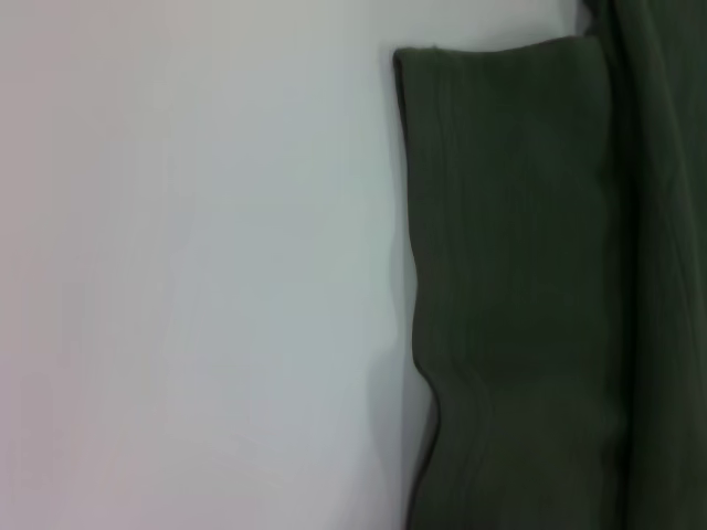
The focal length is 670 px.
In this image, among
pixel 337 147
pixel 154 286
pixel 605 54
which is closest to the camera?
pixel 154 286

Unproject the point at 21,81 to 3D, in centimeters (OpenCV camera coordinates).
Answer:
(-8.0, -4.7, 16.8)

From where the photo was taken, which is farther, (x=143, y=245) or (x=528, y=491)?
(x=528, y=491)

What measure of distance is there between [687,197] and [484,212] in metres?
0.076

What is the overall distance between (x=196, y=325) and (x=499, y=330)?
9.4 centimetres

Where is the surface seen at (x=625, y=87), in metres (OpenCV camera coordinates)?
(0.100, -0.065, 0.242)

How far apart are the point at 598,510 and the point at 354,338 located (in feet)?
0.323

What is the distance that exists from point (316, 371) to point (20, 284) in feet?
0.254

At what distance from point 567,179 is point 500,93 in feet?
0.122

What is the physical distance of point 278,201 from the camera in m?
0.190

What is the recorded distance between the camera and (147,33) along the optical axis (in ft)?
0.601

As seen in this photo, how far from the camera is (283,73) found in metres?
0.198

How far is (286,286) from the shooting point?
187 millimetres

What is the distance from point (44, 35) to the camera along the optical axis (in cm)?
17.2

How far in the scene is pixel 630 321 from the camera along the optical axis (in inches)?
9.12

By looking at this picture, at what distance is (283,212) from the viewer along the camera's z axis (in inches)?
7.49

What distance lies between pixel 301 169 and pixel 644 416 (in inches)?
5.38

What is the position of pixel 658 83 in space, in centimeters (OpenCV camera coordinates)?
(11.0, -6.5, 23.9)

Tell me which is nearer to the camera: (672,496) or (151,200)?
(151,200)

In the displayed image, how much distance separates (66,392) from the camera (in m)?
0.160

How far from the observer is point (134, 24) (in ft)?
0.598

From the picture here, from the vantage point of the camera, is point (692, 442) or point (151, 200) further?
point (692, 442)

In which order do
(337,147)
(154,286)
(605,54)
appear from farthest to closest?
(605,54)
(337,147)
(154,286)
